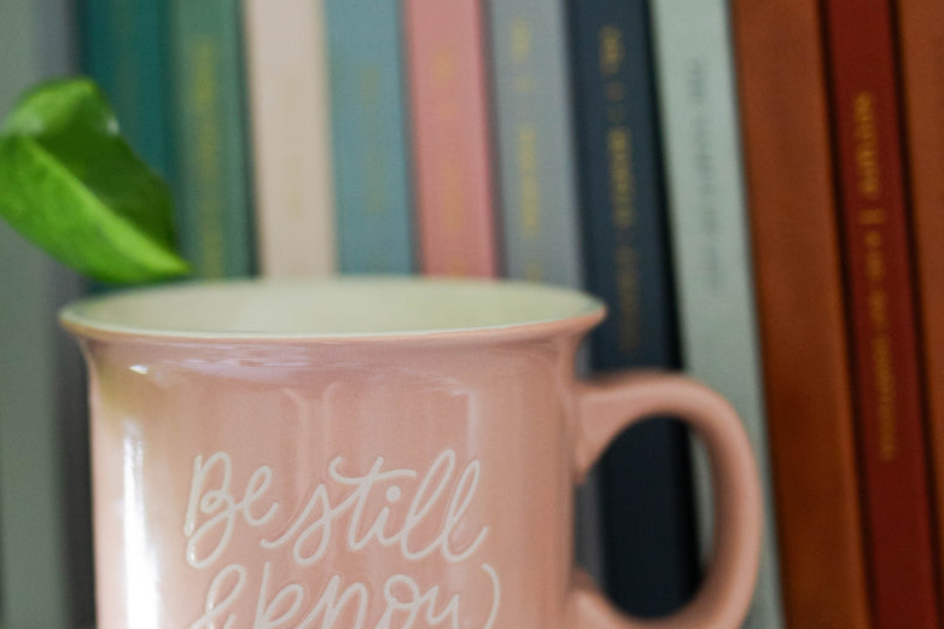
(1) Could you tell me how far apart the pink ceramic mug seen at <368, 534> and the pothos leaf seen at <75, 186> really are?
a: 8.4 inches
b: 3.2 inches
c: 5.2 inches
Solution: b: 3.2 inches
(2) Could you tell me how far apart the mug rim seen at <331, 308> and the mug handle seen at <729, 529> really are?
a: 7.5 inches
b: 3.6 inches
c: 10.9 inches
d: 5.2 inches
Solution: b: 3.6 inches
(3) Could you tell me how far apart the surface at <322, 297> and the surface at <580, 194> really are?
a: 1.2 inches
b: 2.1 inches
Solution: b: 2.1 inches
(4) Could you tell me how far apart the surface at <656, 1> and the surface at <47, 192> really are?
a: 4.7 inches
b: 2.1 inches
Solution: a: 4.7 inches
(5) How far is the mug handle from where the picture was taken?
a: 3.6 inches
b: 5.7 inches
c: 9.1 inches
d: 14.6 inches
Solution: d: 14.6 inches
(6) Determine whether the pink ceramic mug is positioned farther from the camera than the mug rim.
a: Yes
b: No
Solution: b: No
(7) Determine whether the pothos leaf seen at <75, 186> is positioned at a distance of less than 6 inches from the camera.
a: No
b: Yes
Solution: a: No
